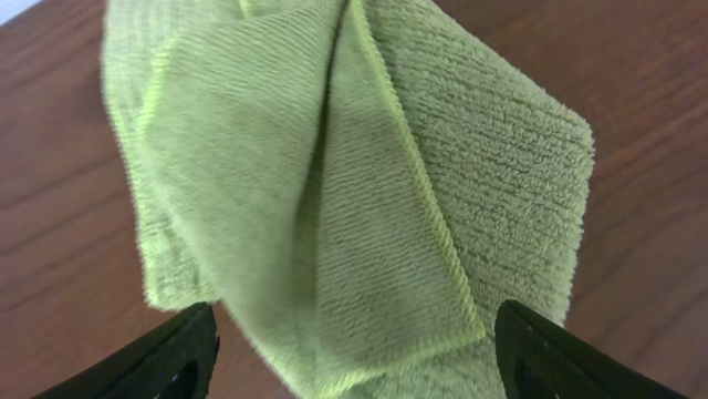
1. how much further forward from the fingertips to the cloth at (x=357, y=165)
4.9 cm
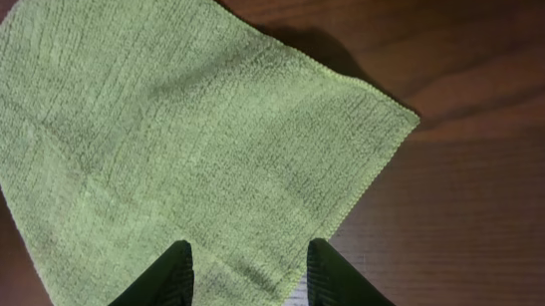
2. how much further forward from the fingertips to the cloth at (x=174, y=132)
12.7 cm
